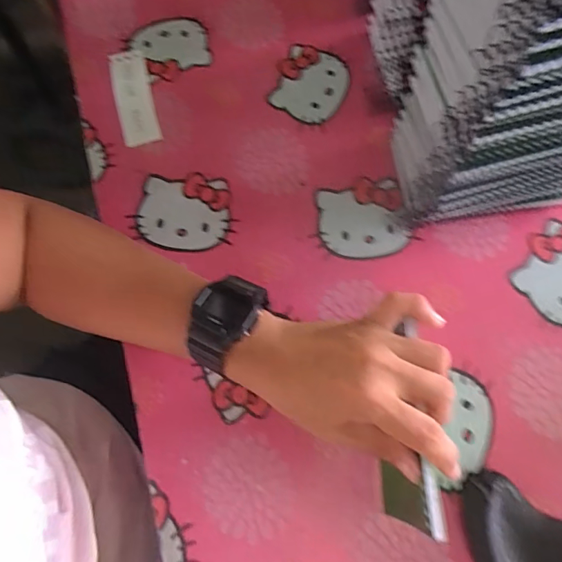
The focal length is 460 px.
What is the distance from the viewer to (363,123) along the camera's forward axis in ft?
1.36

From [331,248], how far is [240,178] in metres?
0.10

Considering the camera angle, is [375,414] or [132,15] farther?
[132,15]

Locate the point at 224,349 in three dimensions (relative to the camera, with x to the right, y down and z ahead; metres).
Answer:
(-0.034, 0.040, 0.272)

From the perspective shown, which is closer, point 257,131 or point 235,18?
point 257,131

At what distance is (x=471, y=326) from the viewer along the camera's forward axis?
1.177 feet

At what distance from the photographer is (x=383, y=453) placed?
0.26m

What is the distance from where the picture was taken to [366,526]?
0.32 metres

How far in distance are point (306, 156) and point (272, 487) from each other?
0.27m

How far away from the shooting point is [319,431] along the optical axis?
0.881 feet

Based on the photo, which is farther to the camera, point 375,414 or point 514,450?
point 514,450

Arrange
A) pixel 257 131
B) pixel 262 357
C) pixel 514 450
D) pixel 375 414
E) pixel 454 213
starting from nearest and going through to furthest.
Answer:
pixel 375 414
pixel 262 357
pixel 514 450
pixel 454 213
pixel 257 131

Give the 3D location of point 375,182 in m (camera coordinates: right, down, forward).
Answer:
(0.083, -0.086, 0.397)

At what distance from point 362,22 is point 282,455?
396 millimetres

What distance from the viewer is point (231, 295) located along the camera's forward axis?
281 millimetres

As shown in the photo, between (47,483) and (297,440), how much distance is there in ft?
0.55

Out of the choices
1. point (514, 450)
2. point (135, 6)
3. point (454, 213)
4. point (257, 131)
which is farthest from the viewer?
point (135, 6)

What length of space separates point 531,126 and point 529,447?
0.22m

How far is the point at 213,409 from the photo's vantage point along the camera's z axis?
13.47 inches

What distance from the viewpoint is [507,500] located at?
30.7 centimetres

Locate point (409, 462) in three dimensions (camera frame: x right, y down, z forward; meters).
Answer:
(0.072, 0.102, 0.258)

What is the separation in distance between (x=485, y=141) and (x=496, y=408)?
192 millimetres

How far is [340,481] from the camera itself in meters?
0.33
